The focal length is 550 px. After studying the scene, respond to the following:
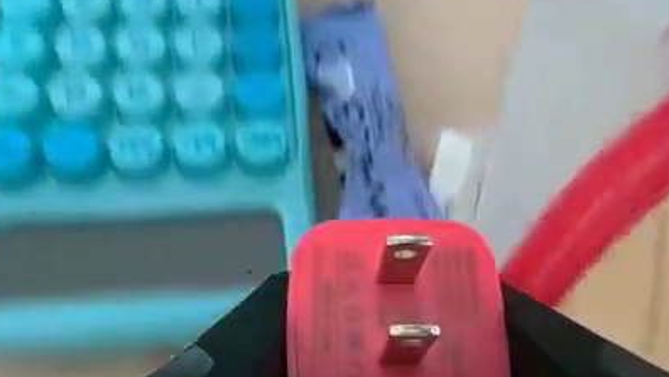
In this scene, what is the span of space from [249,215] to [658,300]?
0.504ft

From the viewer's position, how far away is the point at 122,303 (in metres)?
0.15

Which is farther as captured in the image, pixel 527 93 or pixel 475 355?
pixel 527 93

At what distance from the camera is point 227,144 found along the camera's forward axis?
0.17m

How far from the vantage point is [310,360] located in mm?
80

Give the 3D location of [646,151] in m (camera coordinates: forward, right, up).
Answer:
(0.114, 0.065, 0.008)

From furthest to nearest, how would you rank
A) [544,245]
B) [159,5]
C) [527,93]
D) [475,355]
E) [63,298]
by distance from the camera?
[527,93] > [159,5] > [63,298] > [544,245] > [475,355]

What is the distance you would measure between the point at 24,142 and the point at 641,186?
16.8 cm

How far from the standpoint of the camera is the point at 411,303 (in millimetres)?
84

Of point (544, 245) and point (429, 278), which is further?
point (544, 245)

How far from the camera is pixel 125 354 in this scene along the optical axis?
0.534 feet

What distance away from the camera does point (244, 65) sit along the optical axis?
0.19 metres

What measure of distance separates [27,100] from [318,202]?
0.318 feet

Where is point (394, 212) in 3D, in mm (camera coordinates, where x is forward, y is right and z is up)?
(162, 18, -7)

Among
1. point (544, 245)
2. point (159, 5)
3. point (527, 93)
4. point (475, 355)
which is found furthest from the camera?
point (527, 93)

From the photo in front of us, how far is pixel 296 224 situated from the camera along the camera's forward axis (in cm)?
16.9

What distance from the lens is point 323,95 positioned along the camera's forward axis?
0.644ft

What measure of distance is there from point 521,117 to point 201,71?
136 millimetres

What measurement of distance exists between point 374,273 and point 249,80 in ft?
0.38

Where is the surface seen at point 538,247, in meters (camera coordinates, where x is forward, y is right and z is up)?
(0.121, 0.045, -0.013)

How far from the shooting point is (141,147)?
0.17m

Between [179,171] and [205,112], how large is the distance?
0.02m

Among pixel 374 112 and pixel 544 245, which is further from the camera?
pixel 374 112
